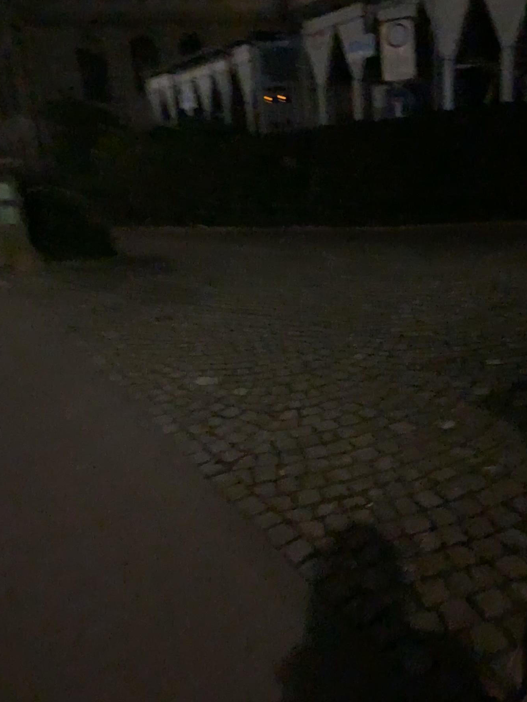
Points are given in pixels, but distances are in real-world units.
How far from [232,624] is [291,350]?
2.18 meters

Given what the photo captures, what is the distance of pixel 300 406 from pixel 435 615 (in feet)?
4.71

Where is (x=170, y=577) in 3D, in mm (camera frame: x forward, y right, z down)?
(1981, -295, 717)

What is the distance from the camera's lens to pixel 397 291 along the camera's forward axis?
15.9ft

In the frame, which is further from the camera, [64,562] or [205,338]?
[205,338]

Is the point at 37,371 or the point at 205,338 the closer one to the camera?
the point at 37,371

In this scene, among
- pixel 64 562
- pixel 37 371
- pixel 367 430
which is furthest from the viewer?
pixel 37 371

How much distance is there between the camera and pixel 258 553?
205cm

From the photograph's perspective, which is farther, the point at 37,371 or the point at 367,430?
the point at 37,371

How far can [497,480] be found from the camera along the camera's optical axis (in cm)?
225

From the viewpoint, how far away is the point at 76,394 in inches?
134

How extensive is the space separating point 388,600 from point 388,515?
0.40m

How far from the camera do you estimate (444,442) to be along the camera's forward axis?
8.41 ft

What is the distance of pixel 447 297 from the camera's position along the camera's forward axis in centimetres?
456

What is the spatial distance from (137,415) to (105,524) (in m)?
0.89

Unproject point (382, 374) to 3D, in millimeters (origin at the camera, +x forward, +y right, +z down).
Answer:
(3326, 633, 124)

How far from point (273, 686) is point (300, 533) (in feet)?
2.01

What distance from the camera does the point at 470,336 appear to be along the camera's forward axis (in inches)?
147

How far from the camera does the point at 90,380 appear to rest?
359cm

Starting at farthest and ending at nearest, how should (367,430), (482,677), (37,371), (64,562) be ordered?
1. (37,371)
2. (367,430)
3. (64,562)
4. (482,677)

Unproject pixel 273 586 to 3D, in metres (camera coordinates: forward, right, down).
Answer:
(1.90, 0.03, 0.72)

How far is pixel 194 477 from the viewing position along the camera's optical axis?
99.4 inches

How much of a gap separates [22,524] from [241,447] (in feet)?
3.01
